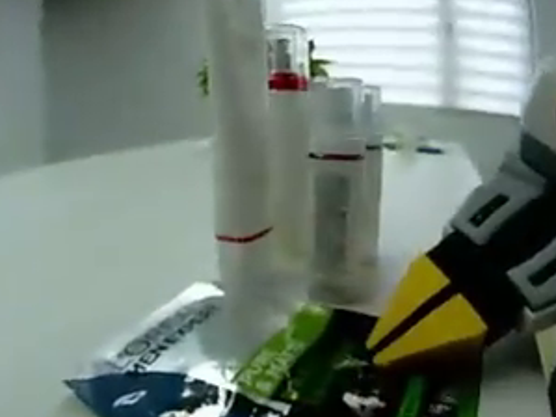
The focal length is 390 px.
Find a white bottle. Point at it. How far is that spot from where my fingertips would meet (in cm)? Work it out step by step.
Where the fingertips would meet: at (228, 404), depth ≈ 12.4 cm
White bottle: at (339, 146), depth ≈ 18.6 cm
Forward = object depth − fingertip depth = 18.6 − 12.4 = 6.2 cm
Right of the fingertips ≈ 5.4 cm
Down from the fingertips ≈ -10.3 cm
Distance = √(forward² + right² + down²) = √(6.2² + 5.4² + (-10.3)²) = 13.2 cm
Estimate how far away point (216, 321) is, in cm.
18.5
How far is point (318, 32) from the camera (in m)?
2.171
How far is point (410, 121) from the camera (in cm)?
209.9
